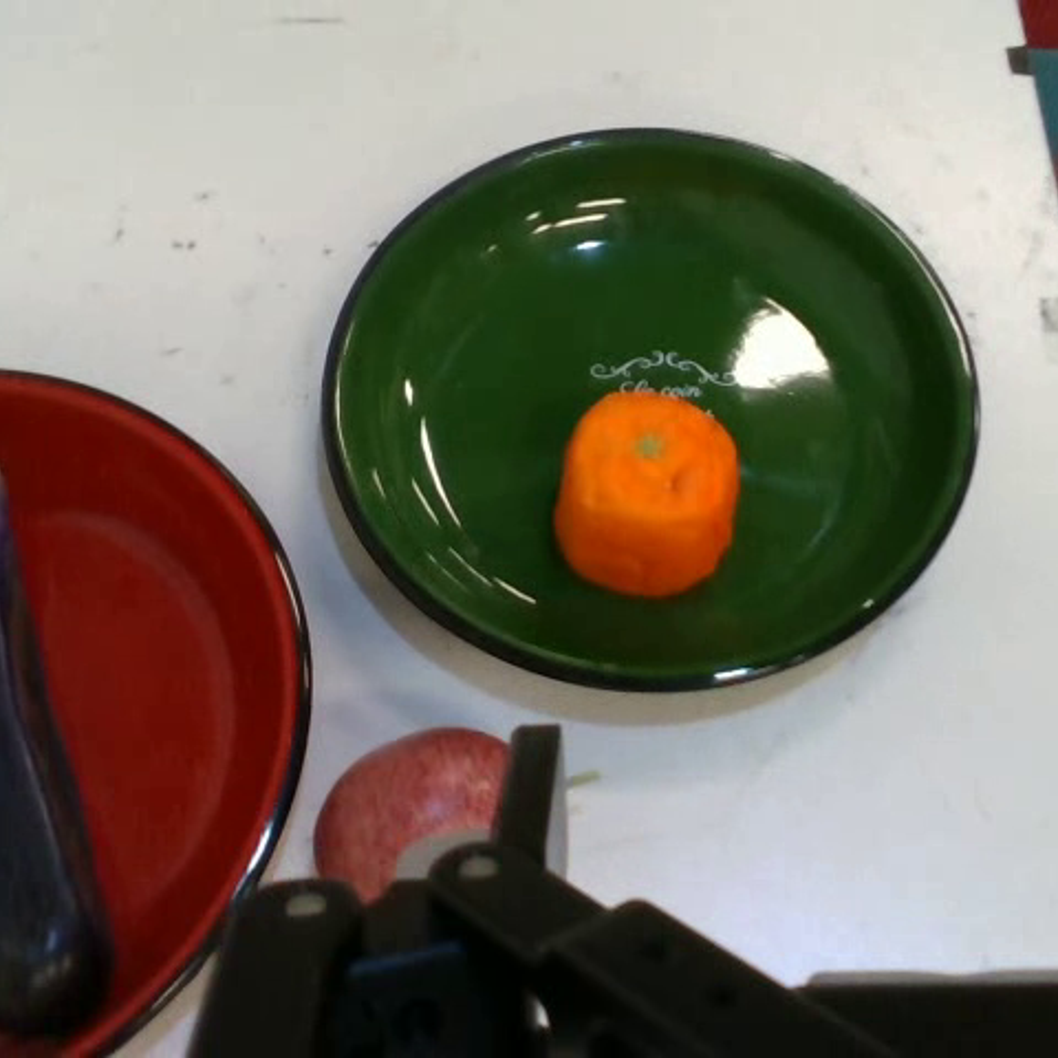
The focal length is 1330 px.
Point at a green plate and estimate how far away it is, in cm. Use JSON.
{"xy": [704, 270], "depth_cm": 51.4}
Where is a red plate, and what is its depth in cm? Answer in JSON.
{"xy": [159, 585], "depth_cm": 45.0}
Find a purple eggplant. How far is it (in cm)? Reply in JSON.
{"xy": [18, 902], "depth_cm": 37.6}
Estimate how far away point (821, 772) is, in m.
0.429
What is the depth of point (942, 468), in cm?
45.0
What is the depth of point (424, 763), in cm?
37.4
